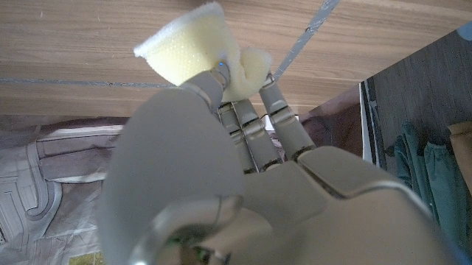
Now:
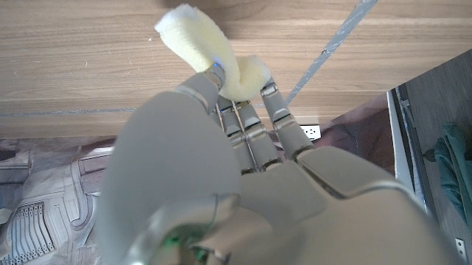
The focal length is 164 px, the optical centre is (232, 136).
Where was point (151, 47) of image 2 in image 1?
[124, 0]
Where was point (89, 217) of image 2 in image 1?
[50, 206]
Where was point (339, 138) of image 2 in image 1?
[316, 129]
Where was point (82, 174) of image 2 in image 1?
[41, 158]
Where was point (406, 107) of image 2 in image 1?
[374, 107]
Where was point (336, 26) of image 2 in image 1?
[321, 0]
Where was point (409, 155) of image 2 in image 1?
[374, 151]
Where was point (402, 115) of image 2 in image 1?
[370, 114]
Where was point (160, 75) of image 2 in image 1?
[135, 40]
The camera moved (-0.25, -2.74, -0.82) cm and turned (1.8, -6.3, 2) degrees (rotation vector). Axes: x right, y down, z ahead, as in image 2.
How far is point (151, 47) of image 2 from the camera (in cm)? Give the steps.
Same point in image 1: (124, 0)
Lens distortion: small, but non-square pixels can throw off triangulation
Depth by eye ≈ 21.8 cm
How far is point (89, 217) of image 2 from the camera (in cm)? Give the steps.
Same point in image 1: (50, 206)
Lens distortion: small, but non-square pixels can throw off triangulation
Depth by eye ≈ 64.5 cm
